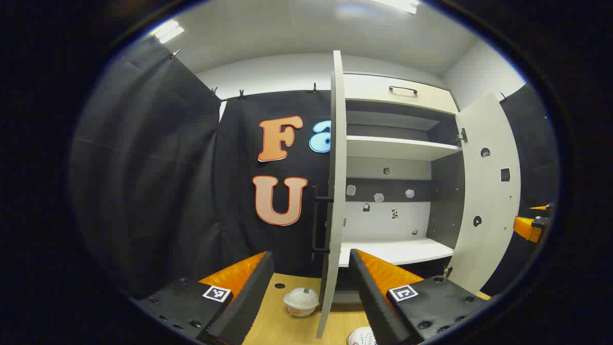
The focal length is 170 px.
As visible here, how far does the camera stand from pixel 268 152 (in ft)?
3.516

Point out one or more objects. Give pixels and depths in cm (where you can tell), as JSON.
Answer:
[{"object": "white shoe", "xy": [362, 343]}, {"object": "small white bowl-like container", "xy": [301, 302], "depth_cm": 44.1}, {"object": "wooden floor", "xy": [276, 329]}]

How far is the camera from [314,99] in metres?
1.131

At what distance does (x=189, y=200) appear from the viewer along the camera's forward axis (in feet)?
2.440

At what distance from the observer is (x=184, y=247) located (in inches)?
23.16

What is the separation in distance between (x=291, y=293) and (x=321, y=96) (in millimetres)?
1391

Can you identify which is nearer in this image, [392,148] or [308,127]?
[392,148]

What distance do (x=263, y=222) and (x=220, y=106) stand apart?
3.737ft

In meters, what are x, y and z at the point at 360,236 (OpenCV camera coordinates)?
(0.244, 0.324, 0.654)

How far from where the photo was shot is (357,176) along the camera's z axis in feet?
2.331

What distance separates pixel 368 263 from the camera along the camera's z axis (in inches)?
4.11

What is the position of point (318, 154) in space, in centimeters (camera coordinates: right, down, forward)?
(7.9, -12.7, 102.5)

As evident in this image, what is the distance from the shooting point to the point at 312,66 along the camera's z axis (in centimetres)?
125.5

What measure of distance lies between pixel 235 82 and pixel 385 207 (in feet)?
5.561

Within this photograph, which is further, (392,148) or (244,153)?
(244,153)

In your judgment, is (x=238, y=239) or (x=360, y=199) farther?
(x=238, y=239)

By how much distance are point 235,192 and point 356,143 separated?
87.1 centimetres

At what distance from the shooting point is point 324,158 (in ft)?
3.332
